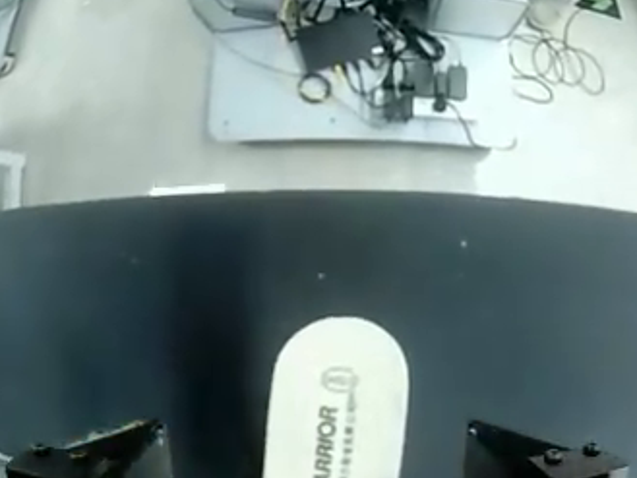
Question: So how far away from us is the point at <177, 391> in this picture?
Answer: 364 mm.

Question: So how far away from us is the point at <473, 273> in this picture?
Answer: 332 mm.

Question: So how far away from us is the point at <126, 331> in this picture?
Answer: 370 mm.

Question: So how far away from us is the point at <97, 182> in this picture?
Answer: 1178 mm.

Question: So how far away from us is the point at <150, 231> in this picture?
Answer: 366 mm.

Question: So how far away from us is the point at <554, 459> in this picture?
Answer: 63 mm.

